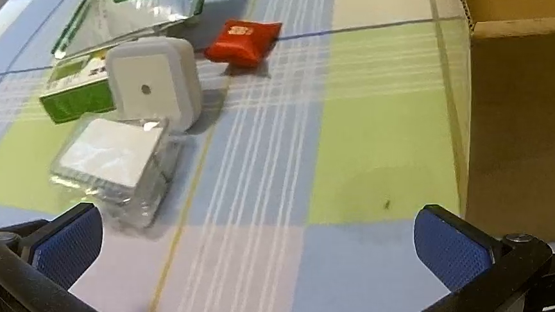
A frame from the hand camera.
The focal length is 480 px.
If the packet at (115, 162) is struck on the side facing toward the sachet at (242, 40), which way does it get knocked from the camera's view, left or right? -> left
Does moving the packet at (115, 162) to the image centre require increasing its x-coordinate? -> yes
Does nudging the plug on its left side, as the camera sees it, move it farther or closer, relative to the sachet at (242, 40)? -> closer
